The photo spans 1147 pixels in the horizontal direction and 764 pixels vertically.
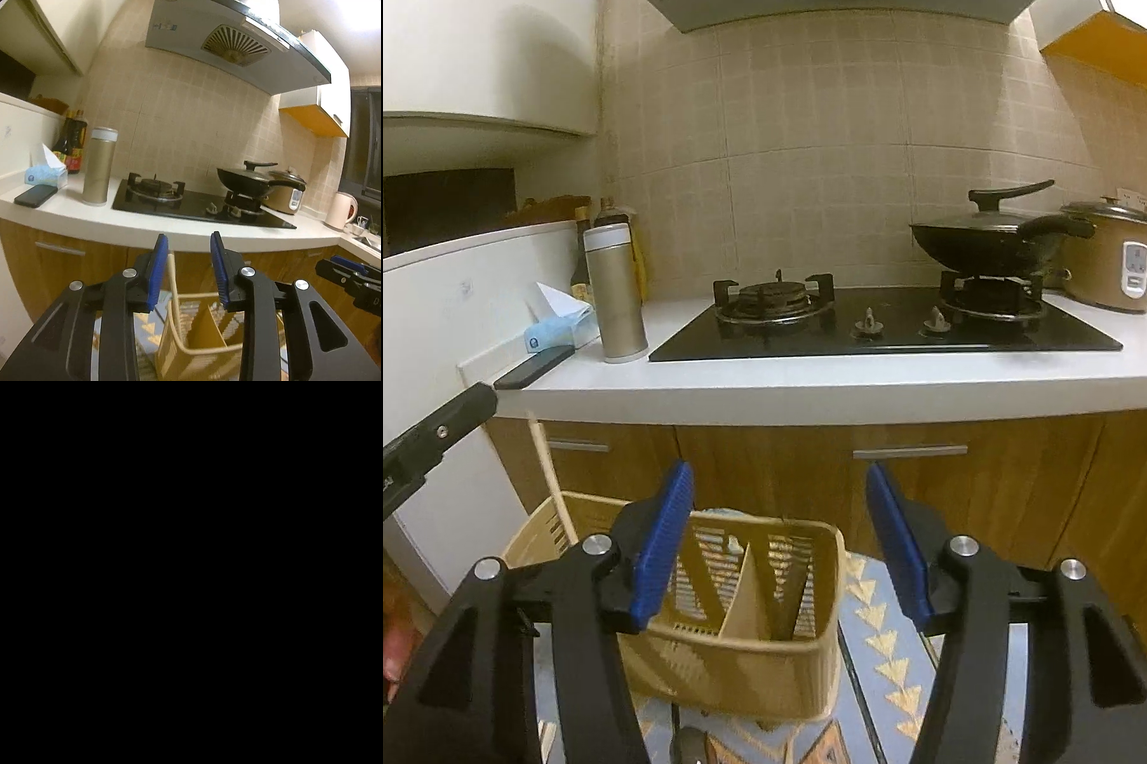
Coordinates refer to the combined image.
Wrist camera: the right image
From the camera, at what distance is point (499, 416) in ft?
1.798

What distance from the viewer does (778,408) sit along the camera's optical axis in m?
0.439

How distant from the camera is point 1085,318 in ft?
1.839

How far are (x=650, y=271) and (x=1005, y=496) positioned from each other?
3.192ft

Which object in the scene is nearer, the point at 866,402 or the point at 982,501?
the point at 866,402

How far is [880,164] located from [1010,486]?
760 millimetres

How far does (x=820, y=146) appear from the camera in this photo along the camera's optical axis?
0.812 m

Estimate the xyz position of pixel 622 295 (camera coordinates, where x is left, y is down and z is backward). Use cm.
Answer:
(20.6, -12.3, -52.8)

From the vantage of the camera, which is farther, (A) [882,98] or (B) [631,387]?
(A) [882,98]

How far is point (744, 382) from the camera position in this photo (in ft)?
1.453

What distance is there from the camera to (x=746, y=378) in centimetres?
45.4

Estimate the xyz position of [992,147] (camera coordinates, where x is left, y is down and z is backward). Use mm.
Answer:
(-559, -582, -722)

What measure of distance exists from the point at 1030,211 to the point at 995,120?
0.832 feet

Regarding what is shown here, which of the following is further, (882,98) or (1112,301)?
(882,98)

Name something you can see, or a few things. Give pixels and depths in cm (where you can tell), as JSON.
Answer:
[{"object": "beige utensil basket", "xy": [733, 655], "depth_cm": 13.7}, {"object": "patterned rug", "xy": [885, 635], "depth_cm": 24.3}, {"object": "spoon", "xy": [691, 759]}]

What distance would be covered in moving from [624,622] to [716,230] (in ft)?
3.224

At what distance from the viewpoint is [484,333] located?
0.574 meters

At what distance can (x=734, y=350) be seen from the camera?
53.9cm
